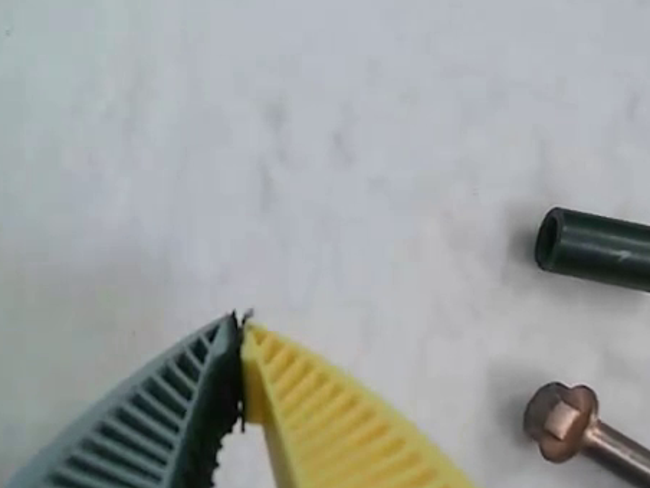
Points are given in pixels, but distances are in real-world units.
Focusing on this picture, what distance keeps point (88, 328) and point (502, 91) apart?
0.142m

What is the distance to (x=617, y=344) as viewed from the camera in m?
0.182

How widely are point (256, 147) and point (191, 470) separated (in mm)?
117

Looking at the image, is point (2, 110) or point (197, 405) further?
point (2, 110)

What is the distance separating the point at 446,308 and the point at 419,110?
0.202 ft

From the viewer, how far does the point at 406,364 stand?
179mm

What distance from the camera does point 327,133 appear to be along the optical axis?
0.198 m

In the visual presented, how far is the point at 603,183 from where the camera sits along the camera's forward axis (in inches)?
7.68

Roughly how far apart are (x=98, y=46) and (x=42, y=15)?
0.024m

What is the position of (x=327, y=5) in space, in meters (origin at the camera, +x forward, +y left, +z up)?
(0.213, -0.001, 0.079)

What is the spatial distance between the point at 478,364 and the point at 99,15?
0.162 m

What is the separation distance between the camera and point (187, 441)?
3.90 inches

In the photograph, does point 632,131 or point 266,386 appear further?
point 632,131

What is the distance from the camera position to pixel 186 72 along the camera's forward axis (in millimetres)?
204

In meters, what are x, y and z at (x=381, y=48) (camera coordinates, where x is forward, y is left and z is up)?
(0.207, -0.018, 0.063)

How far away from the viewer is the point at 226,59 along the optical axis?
20.6 centimetres

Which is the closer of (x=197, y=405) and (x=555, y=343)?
(x=197, y=405)

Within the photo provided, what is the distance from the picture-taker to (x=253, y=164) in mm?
194

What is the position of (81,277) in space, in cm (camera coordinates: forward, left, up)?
(18.3, 7.0, -1.0)

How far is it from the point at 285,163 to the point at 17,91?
9.0 cm

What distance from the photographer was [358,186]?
0.192 meters
